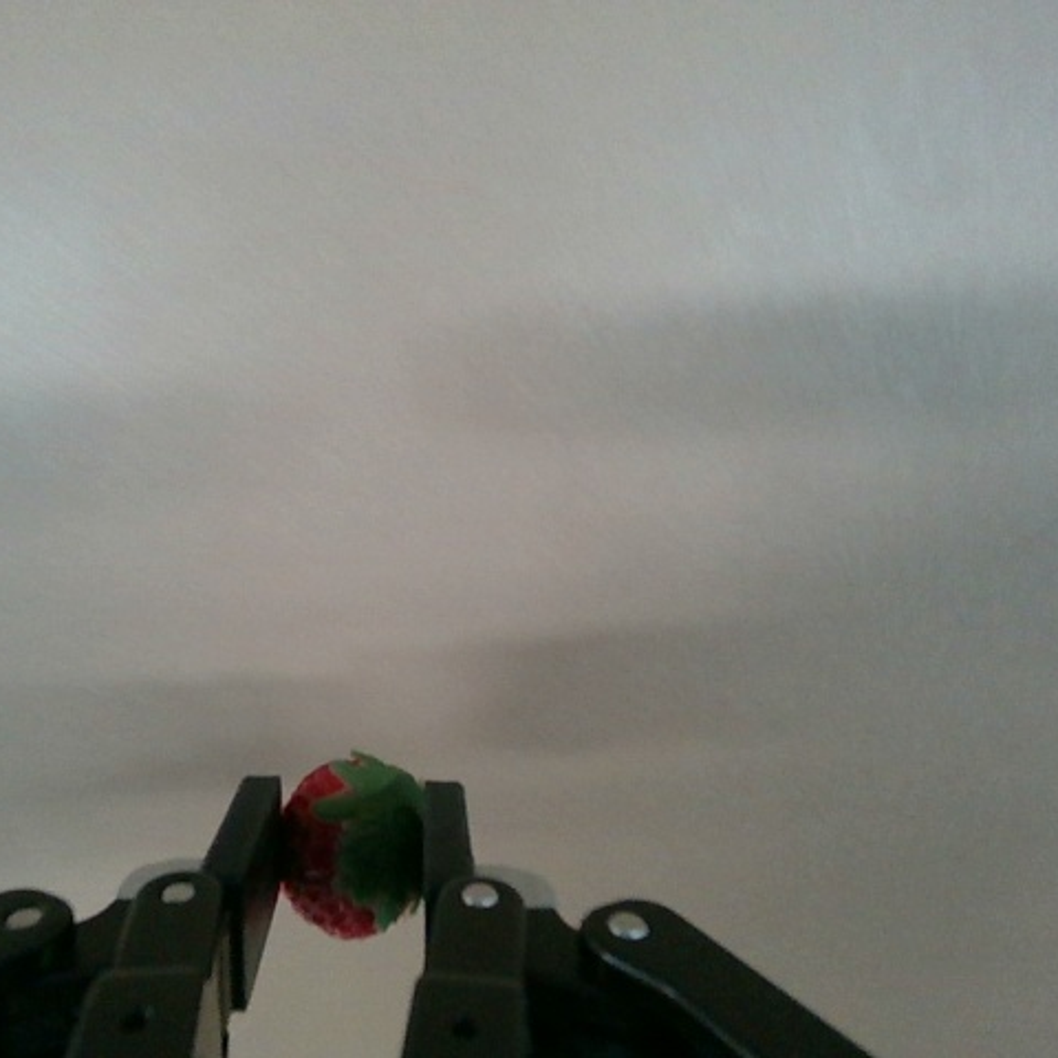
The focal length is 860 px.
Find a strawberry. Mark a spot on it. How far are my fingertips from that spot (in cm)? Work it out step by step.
Where the fingertips would meet: pixel (350, 861), depth ≈ 16.4 cm
Strawberry: pixel (349, 873), depth ≈ 14.8 cm
Forward = object depth − fingertip depth = 14.8 − 16.4 = -1.6 cm
Right of the fingertips ≈ 0.1 cm
Down from the fingertips ≈ -0.4 cm
Total distance = √(forward² + right² + down²) = √((-1.6)² + 0.1² + (-0.4)²) = 1.7 cm
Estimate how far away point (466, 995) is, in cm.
9.0
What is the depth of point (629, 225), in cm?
20.3
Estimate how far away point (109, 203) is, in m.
0.205
